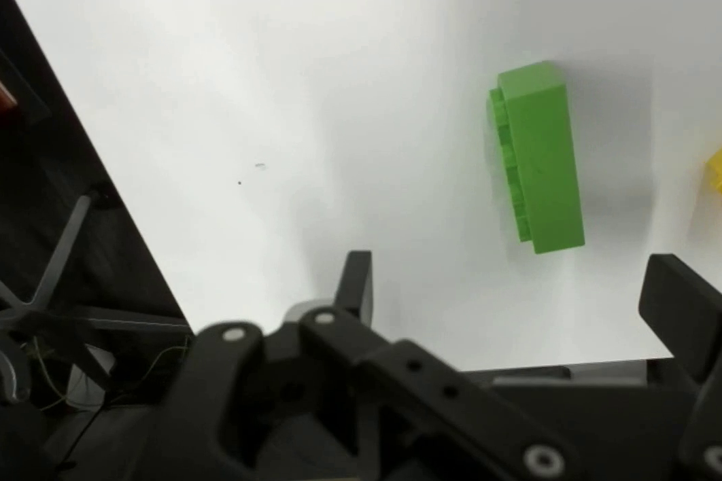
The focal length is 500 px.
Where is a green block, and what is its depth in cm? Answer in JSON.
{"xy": [527, 104], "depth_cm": 16.0}
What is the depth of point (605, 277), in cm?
23.8
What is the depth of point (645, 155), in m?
0.20
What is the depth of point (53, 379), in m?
1.48
